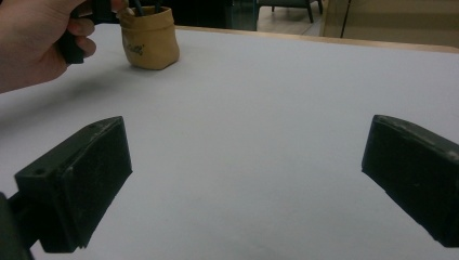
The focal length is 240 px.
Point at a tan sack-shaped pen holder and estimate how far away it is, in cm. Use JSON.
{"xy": [151, 46], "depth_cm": 33.5}
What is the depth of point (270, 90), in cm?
28.5
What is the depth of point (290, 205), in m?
0.157
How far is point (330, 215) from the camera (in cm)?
14.8
